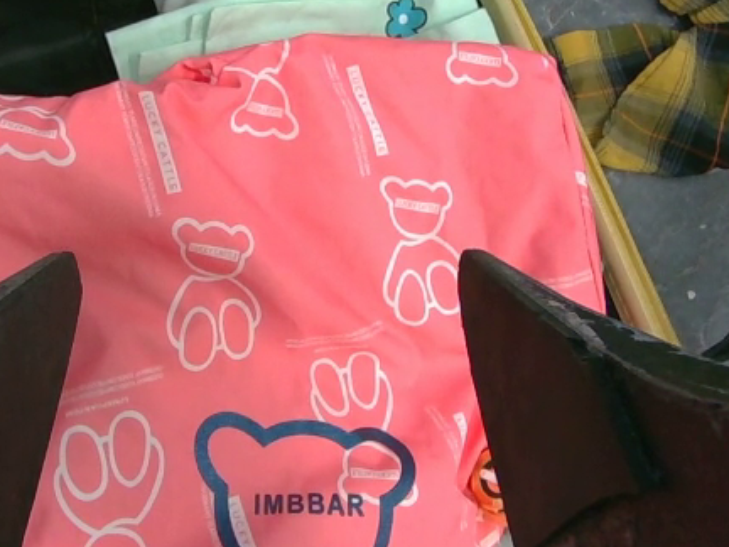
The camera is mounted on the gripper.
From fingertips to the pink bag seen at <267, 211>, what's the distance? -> 12.6 cm
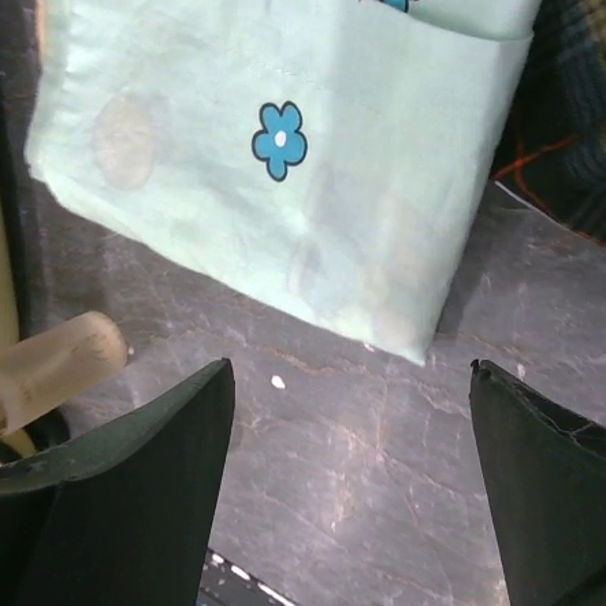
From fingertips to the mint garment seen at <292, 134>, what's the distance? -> 8.2 cm
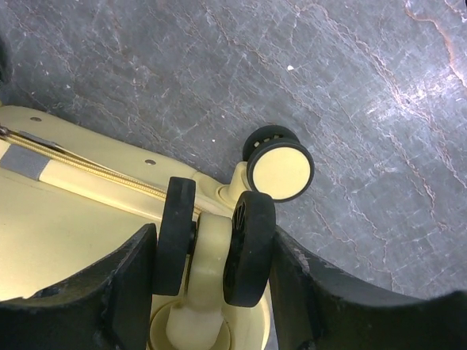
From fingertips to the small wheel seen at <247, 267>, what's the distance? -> 3.1 cm
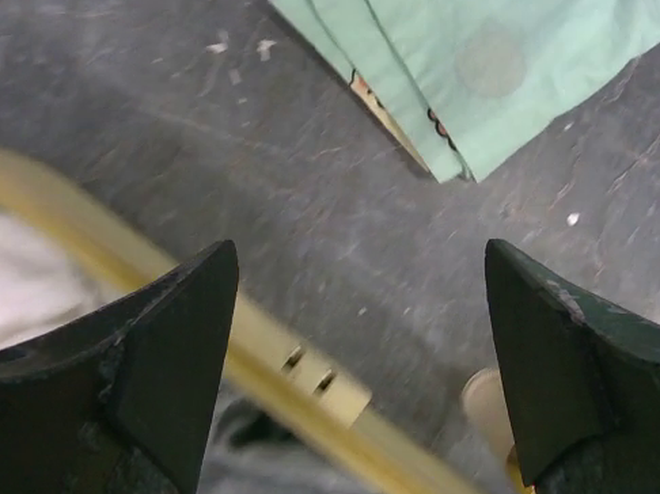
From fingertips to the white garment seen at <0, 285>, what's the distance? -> 15.4 cm
